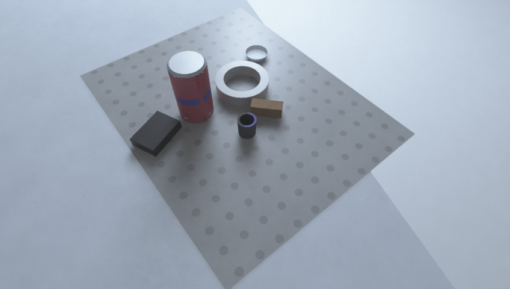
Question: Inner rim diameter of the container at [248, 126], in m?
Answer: 0.027 m

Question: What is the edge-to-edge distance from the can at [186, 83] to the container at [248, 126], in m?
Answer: 0.061 m

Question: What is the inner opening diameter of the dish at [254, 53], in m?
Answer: 0.050 m

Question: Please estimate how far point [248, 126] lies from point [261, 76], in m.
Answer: 0.145 m

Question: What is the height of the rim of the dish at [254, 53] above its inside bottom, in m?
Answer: 0.009 m

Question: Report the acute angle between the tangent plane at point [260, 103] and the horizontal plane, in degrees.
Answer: 0°

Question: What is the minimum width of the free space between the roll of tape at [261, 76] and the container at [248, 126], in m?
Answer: 0.050 m

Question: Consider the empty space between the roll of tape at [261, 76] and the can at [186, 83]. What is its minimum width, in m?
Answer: 0.024 m

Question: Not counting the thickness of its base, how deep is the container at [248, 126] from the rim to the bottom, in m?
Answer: 0.029 m

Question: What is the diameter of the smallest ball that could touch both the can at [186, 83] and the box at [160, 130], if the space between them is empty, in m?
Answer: 0.014 m

